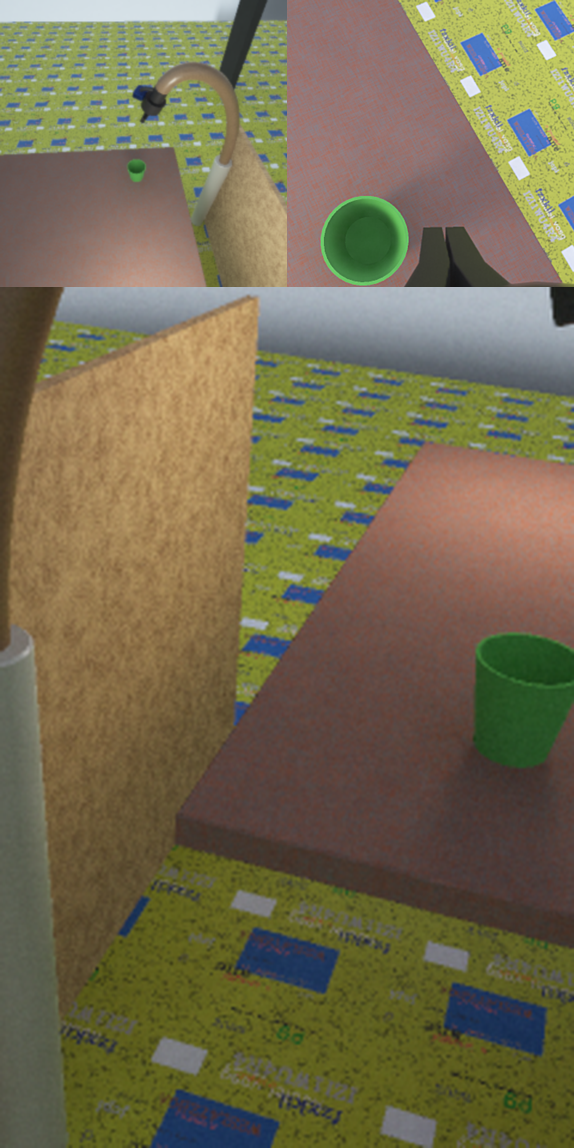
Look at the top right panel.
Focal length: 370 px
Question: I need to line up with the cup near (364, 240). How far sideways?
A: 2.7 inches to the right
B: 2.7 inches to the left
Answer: B

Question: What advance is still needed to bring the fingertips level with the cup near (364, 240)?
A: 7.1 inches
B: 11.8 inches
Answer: B

